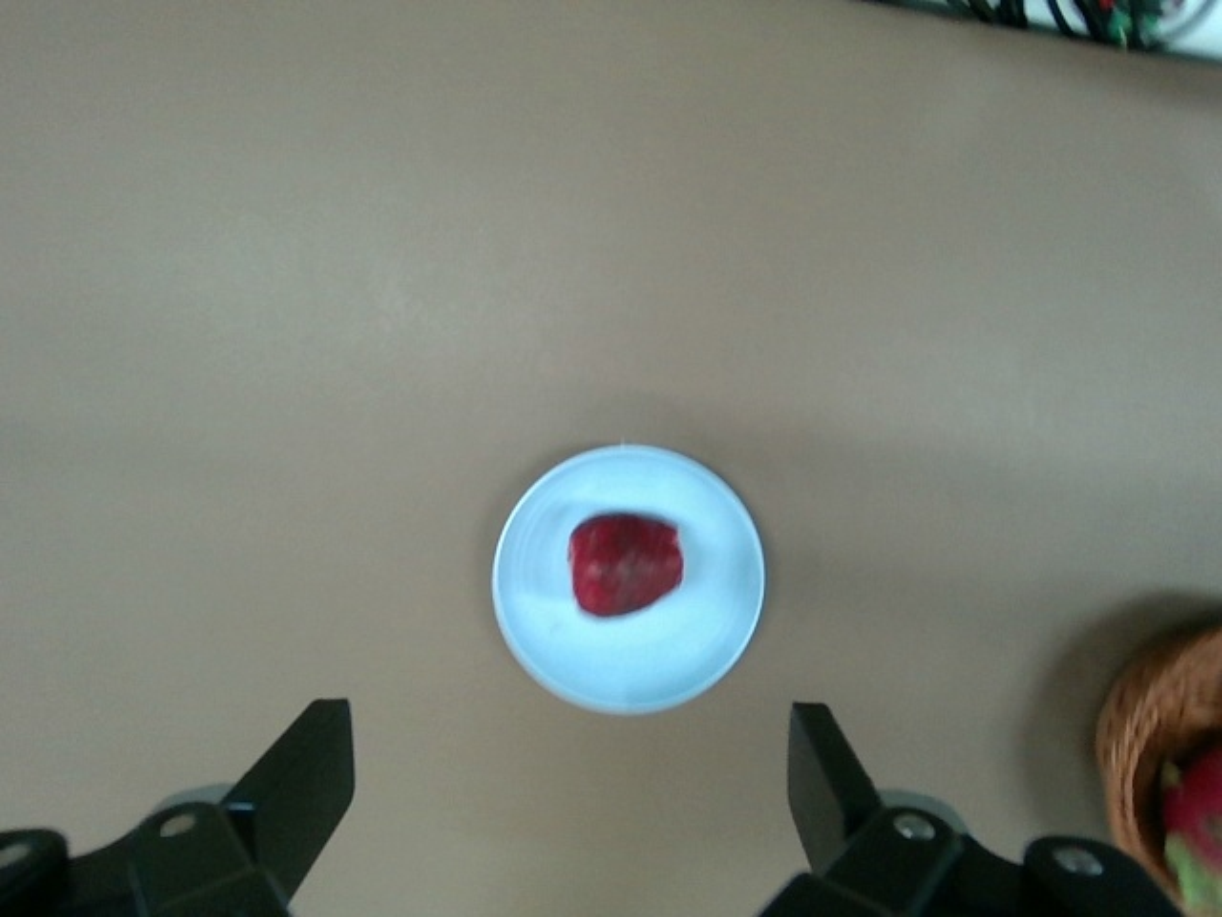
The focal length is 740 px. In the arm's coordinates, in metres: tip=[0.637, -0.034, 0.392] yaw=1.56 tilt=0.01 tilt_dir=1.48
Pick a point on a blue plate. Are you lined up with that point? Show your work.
Blue plate: at (646, 660)
Going straight down, the gripper lands at: (598, 504)
Error right in the image ≈ 0.033 m
Error up in the image ≈ -0.123 m
Image right, in the arm's axes = (cos(yaw), sin(yaw)) = (cos(1.56), sin(1.56)) = (0.011, 1.000)
Image up, in the arm's axes = (-sin(yaw), cos(yaw)) = (-1.000, 0.011)
Move = error right × image right + error up × image up = 0.033 × (0.011, 1.000) + (-0.123) × (-1.000, 0.011) = (0.123, 0.032) m
Target = tip + move = (0.637, -0.034) + (0.123, 0.032) = (0.760, -0.002) m
Length of the move = √(0.123² + 0.032²) = 0.127 m
Lined up (within 0.02 m)? 0.127 ≥ 0.02, so no
